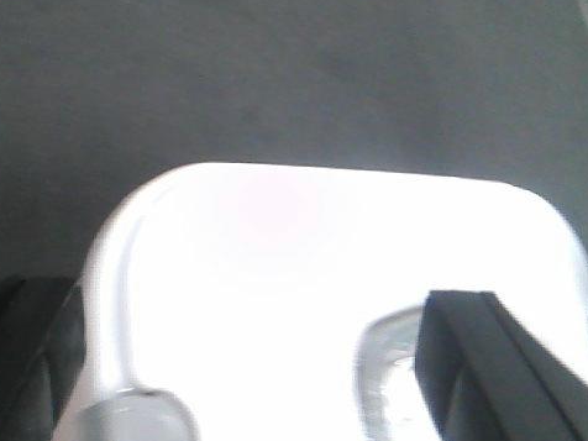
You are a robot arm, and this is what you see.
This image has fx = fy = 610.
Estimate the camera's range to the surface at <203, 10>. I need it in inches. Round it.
20
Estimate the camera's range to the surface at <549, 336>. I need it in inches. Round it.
14
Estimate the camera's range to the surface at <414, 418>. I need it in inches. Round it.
11
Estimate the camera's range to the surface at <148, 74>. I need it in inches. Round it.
18
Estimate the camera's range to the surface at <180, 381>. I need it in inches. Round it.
8
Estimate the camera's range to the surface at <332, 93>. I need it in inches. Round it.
23
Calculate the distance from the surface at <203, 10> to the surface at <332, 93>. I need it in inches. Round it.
6
